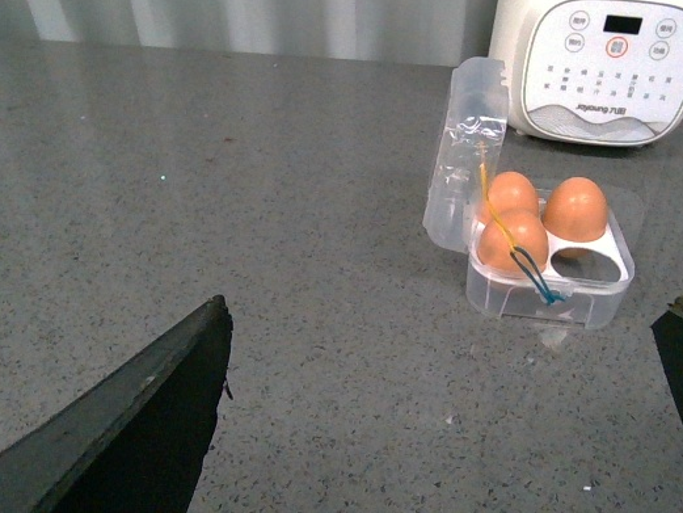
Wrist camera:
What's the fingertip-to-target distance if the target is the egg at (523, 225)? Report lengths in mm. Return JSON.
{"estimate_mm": 223}
